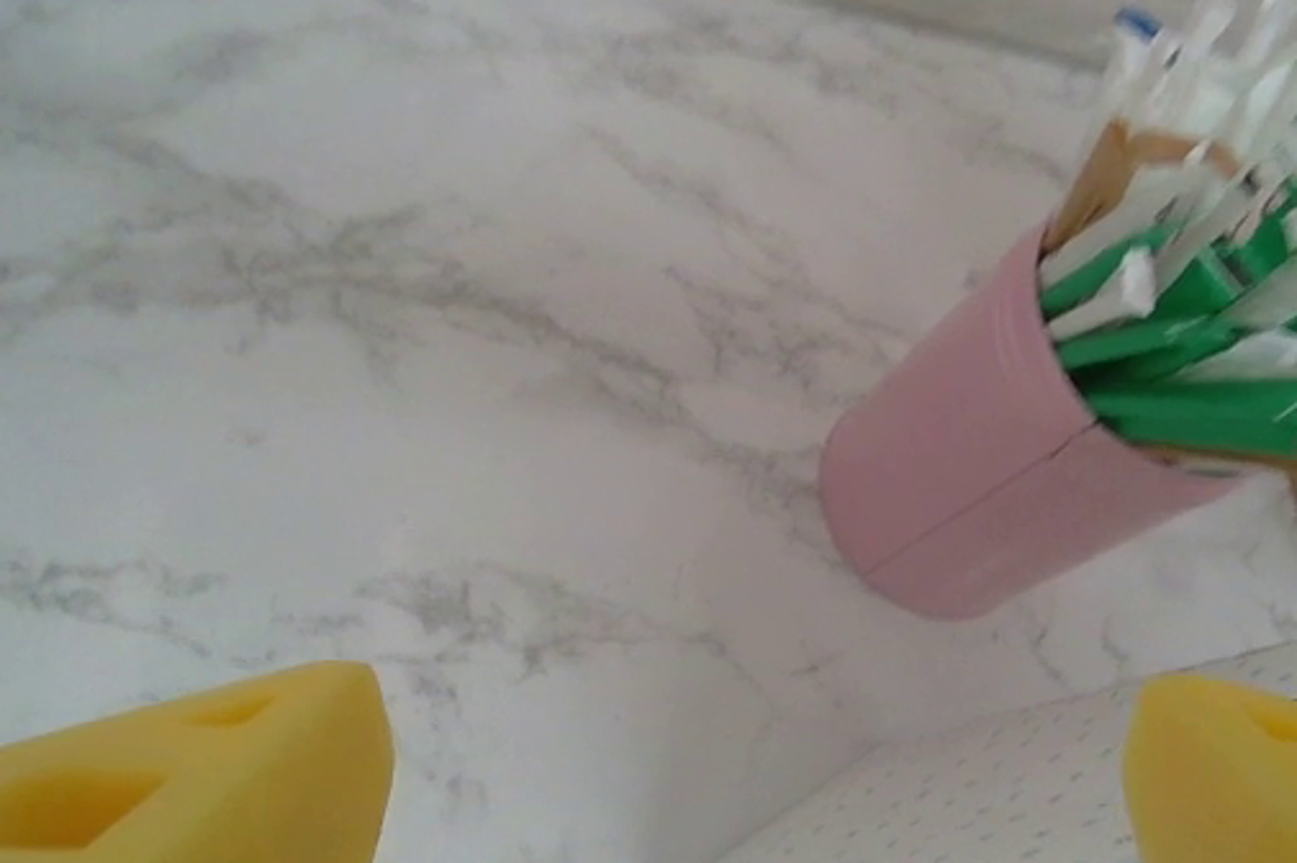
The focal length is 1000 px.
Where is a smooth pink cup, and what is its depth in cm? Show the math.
Position in the image: (972, 479)
Edges: (910, 354), (1074, 564)
Size in the image = sqrt((1074 - 910)^2 + (564 - 354)^2) = 266 px
True size ≈ 9.3 cm
Depth = focal length * true size / size in the image = 1000 * 9.3 / 266 = 35.0 cm
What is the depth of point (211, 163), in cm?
38.9
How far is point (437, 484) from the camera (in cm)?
36.7
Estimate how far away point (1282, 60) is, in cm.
27.7
